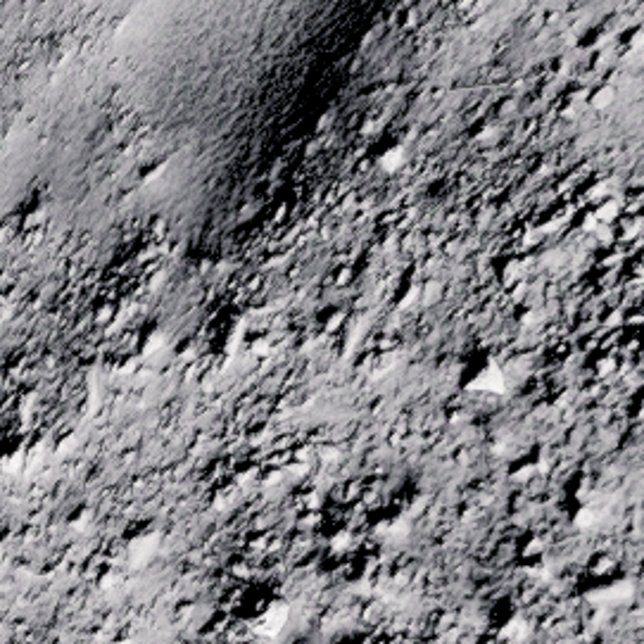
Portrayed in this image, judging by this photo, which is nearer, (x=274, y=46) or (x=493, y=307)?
(x=493, y=307)

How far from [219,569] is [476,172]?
38.1 inches

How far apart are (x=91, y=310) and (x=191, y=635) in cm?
86

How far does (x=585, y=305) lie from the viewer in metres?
1.42

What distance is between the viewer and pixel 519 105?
155cm

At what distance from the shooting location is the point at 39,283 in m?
2.17

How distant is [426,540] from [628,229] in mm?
646

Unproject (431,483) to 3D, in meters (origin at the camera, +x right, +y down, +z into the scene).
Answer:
(0.18, 0.28, 1.48)

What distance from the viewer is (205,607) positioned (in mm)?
1645

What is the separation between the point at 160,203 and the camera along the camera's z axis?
199cm

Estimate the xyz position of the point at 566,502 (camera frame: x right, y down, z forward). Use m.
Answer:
(0.38, 0.28, 1.37)

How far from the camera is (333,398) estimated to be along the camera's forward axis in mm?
1608

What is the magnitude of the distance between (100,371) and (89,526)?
1.24 feet

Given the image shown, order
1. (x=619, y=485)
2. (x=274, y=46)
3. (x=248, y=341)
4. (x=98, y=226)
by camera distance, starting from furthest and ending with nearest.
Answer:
(x=98, y=226) → (x=274, y=46) → (x=248, y=341) → (x=619, y=485)

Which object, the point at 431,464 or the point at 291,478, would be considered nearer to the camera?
the point at 431,464

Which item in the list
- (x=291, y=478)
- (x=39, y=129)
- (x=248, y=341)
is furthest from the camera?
(x=39, y=129)

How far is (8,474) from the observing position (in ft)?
6.68

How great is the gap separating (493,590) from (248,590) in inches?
19.2

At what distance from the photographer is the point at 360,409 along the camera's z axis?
5.17 feet

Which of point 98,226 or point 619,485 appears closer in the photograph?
point 619,485

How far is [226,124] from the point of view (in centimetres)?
194

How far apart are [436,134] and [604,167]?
34cm

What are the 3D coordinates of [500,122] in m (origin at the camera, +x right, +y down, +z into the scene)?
(0.34, -0.40, 1.56)
